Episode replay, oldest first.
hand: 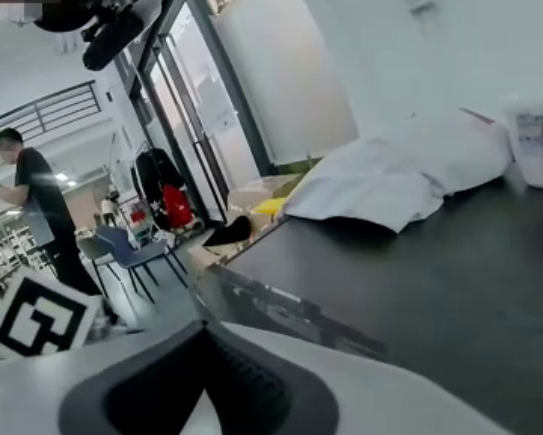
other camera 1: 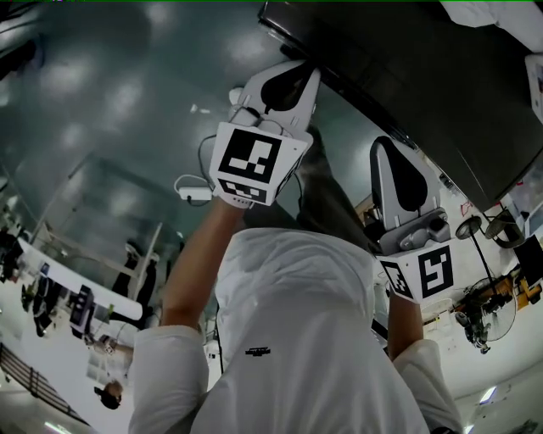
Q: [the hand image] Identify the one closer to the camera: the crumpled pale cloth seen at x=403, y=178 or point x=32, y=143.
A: crumpled pale cloth seen at x=403, y=178
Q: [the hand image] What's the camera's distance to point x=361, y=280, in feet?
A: 0.6
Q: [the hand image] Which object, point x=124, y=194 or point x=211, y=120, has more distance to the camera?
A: point x=124, y=194
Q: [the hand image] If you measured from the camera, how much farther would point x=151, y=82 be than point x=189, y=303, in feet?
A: 2.5
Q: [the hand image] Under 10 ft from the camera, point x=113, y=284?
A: Yes.
